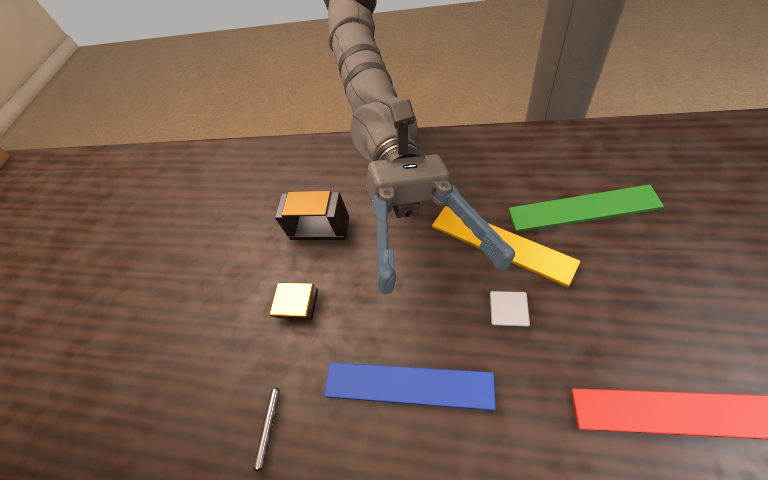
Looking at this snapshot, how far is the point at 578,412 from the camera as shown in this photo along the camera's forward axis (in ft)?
1.479

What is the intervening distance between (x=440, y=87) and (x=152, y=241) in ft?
5.584

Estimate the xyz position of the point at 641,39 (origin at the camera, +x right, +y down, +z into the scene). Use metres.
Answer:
(1.325, -1.031, 1.971)

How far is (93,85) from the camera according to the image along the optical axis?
2.612 meters

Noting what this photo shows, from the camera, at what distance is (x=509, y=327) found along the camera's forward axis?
525 mm

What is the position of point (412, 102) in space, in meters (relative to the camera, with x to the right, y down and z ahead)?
(0.148, -0.716, 1.994)

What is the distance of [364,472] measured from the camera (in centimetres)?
46.1

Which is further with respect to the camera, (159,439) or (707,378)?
(159,439)

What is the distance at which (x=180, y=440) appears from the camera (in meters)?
0.515

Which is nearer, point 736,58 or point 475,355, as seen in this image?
point 475,355

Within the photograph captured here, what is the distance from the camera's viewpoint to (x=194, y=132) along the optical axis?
215.4cm

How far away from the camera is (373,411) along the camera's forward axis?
496mm

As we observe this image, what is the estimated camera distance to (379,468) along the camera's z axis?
46.1cm

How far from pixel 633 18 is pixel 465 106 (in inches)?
43.02

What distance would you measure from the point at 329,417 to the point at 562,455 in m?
0.283

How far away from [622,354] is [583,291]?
9.2 centimetres

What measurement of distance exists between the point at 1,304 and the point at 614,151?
111.6cm

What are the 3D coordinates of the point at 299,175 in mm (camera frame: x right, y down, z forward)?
(-164, -125, 744)

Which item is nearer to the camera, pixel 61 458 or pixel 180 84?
pixel 61 458

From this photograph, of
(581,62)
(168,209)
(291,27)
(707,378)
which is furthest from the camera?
(291,27)

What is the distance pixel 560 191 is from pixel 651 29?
2036 millimetres

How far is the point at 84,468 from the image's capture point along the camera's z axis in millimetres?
515

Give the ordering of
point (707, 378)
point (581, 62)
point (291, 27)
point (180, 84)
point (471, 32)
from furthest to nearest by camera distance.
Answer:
point (291, 27) > point (180, 84) > point (471, 32) > point (581, 62) > point (707, 378)
